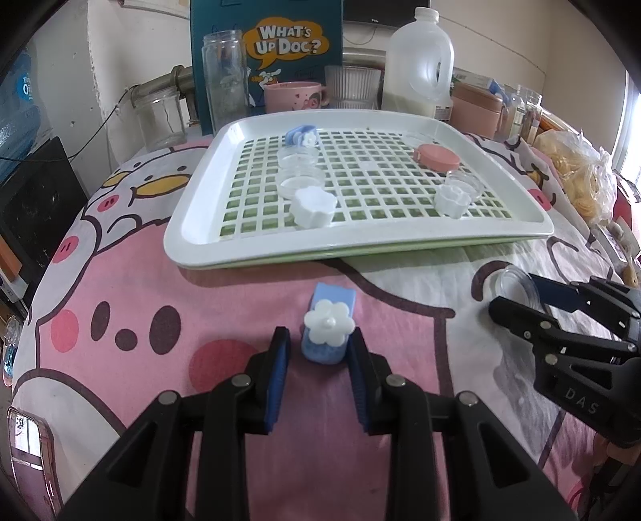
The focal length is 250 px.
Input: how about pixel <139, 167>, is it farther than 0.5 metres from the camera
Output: No
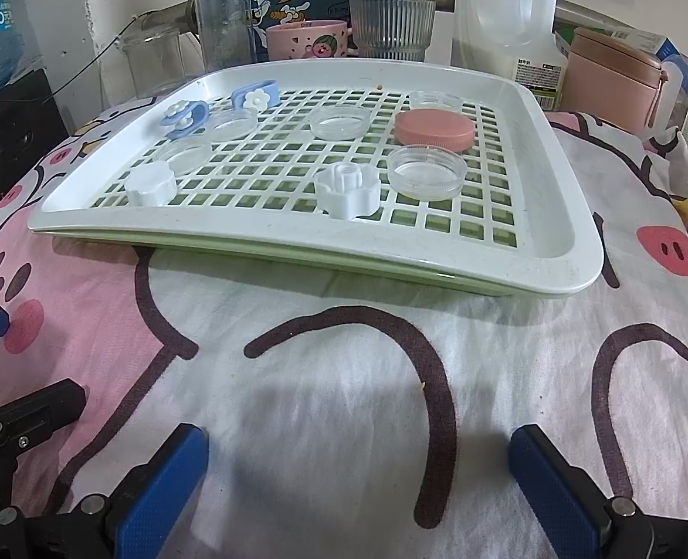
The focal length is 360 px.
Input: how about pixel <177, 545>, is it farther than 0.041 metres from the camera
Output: Yes
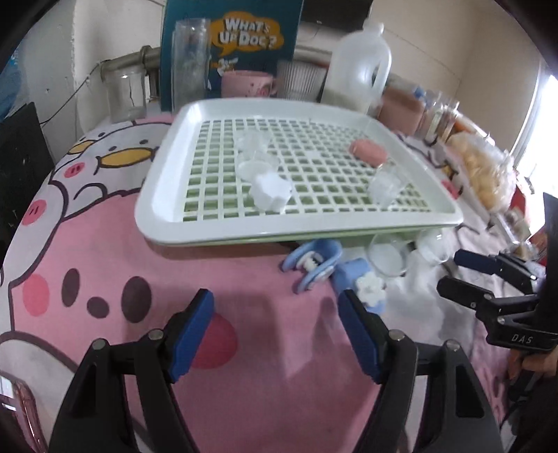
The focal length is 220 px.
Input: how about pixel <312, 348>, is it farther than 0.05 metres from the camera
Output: Yes
